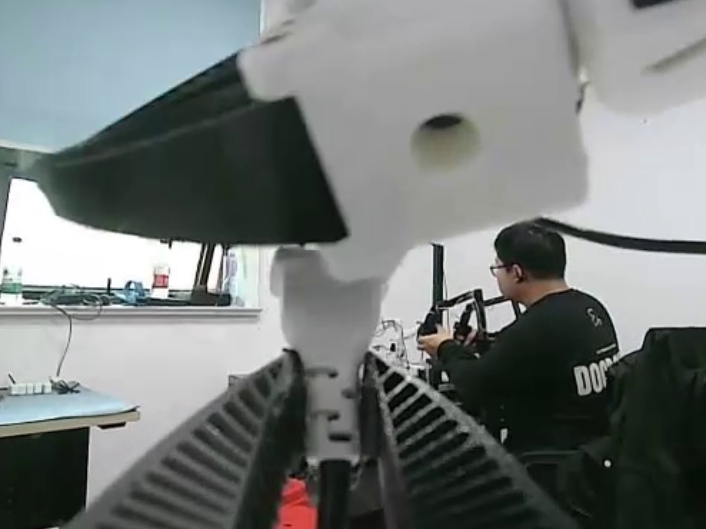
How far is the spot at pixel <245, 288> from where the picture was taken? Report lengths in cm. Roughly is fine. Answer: Roughly 236 cm.
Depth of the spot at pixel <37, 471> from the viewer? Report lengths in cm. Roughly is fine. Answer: Its depth is about 162 cm.
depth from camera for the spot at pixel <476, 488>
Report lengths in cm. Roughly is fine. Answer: 9 cm or so.
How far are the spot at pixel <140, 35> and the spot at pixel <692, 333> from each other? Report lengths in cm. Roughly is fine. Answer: ~174 cm
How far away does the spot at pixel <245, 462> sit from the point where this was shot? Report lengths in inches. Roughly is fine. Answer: The spot at pixel <245, 462> sits about 4 in away.
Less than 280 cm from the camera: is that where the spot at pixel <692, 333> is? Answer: yes
